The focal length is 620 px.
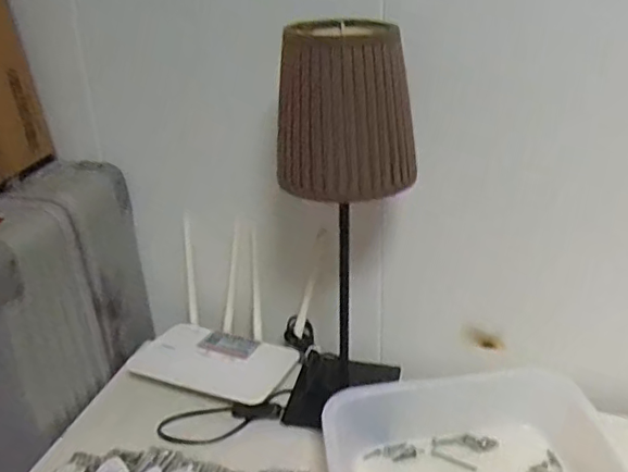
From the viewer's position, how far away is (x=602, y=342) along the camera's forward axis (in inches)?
29.68

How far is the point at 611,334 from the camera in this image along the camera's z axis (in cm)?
75.1

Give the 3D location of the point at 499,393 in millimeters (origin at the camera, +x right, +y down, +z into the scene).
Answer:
(212, 180, 703)

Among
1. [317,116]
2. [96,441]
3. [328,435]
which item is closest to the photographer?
[317,116]

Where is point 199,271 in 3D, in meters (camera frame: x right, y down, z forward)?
(-0.156, 0.048, 0.860)

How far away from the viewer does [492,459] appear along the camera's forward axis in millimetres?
674

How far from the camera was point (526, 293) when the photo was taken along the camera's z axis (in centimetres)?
77.4

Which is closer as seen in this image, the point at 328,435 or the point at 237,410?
the point at 328,435

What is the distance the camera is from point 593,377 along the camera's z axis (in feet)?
2.48

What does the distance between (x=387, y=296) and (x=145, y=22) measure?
48.5 centimetres

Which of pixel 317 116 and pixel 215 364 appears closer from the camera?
pixel 317 116

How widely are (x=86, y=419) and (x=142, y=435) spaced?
82 mm

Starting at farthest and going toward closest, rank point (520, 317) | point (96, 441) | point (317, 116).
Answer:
point (520, 317) > point (96, 441) > point (317, 116)

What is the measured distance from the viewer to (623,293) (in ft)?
2.44

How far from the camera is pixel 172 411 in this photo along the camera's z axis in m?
0.74

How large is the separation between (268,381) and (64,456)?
236 mm

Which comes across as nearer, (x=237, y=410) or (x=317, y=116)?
(x=317, y=116)

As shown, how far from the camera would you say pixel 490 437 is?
68.7 centimetres

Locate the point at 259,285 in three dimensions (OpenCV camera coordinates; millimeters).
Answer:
(-73, 67, 842)

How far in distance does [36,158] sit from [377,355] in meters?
0.50

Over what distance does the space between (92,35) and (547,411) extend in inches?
27.82

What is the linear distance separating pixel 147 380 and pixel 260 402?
5.85 inches

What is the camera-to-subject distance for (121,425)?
28.64 inches
